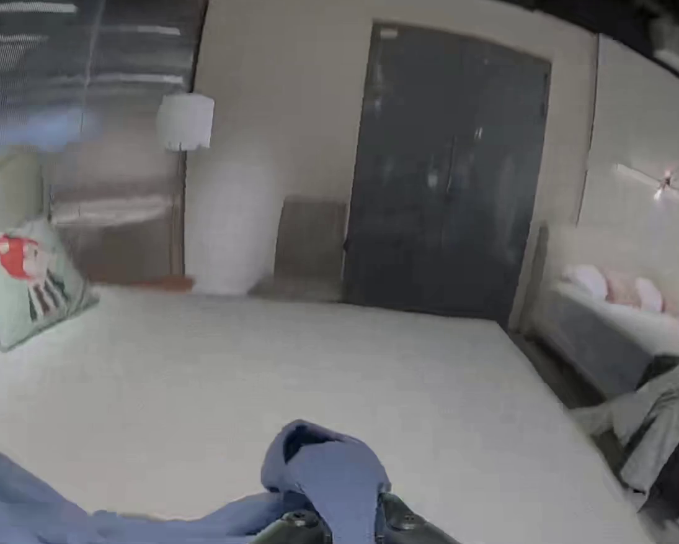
**Determine whether point [87, 184] is positioned farther from the camera than point [544, 151].**
no

**please estimate depth for point [604, 270]
(in m)**
2.17

**Is point [402, 112] less than 2 meters from the camera?**
no

**Say the depth of point [428, 41]. (in m)**
2.38

**Is point [456, 344] further back in the scene than point [639, 260]?**
no

**Could you work out the distance between point [402, 112] and point [544, 151]? (in m)**
1.17

